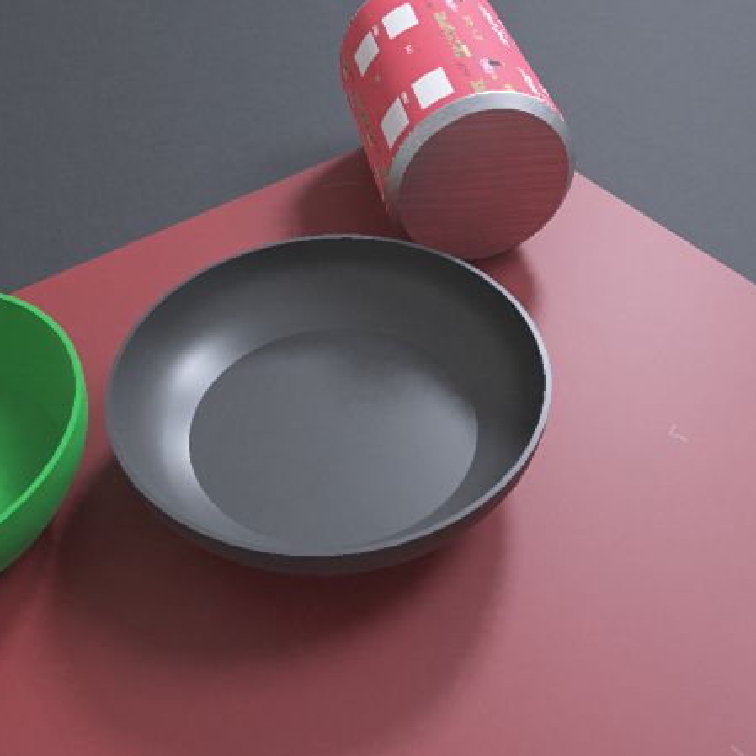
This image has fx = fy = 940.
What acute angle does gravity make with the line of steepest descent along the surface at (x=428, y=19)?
approximately 81 degrees
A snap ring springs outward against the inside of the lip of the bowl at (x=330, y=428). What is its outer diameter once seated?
approximately 134mm
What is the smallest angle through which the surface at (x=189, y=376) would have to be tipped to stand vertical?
approximately 58 degrees
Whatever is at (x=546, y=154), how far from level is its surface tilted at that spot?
approximately 90 degrees
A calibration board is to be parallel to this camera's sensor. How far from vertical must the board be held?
approximately 46 degrees
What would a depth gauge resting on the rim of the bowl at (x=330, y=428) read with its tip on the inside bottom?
approximately 27mm
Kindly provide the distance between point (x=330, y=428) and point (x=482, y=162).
approximately 115mm
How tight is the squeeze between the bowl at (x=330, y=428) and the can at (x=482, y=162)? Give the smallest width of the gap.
approximately 20mm
